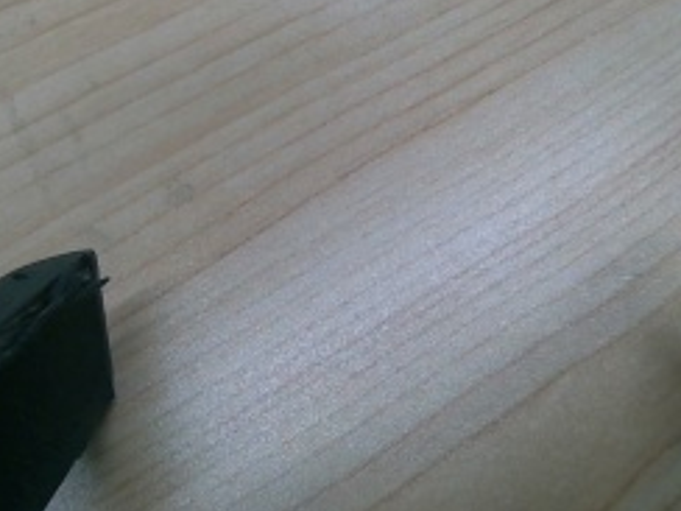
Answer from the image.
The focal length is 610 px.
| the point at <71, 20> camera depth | 5 inches |
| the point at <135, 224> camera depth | 4 inches |
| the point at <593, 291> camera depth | 4 inches |
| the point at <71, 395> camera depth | 3 inches |
